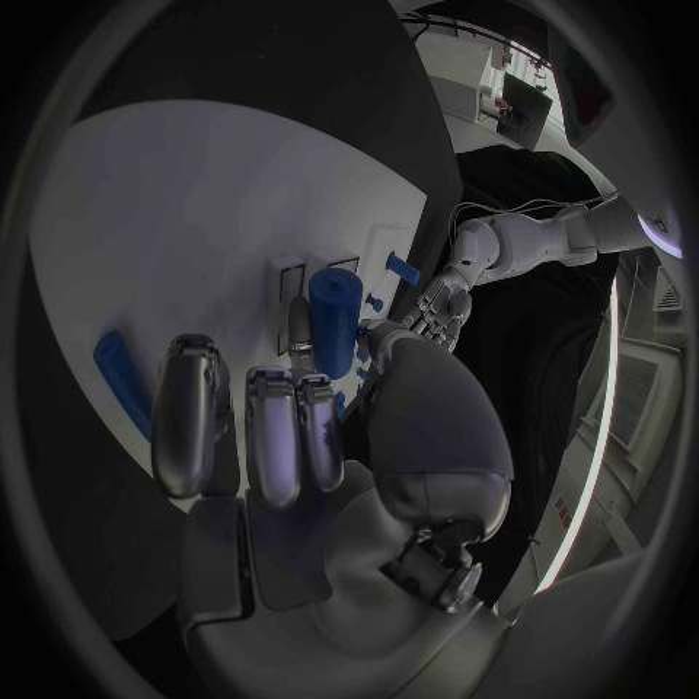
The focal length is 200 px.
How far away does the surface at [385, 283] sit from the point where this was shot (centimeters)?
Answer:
It's about 30.2 centimeters away.
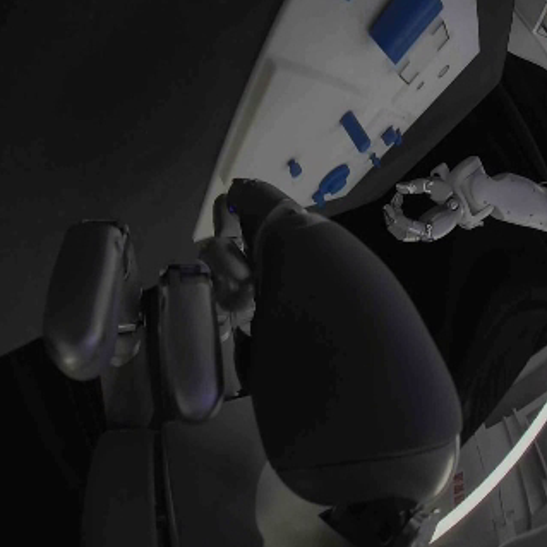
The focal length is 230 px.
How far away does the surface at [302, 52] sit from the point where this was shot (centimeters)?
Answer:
It's about 12.7 centimeters away.
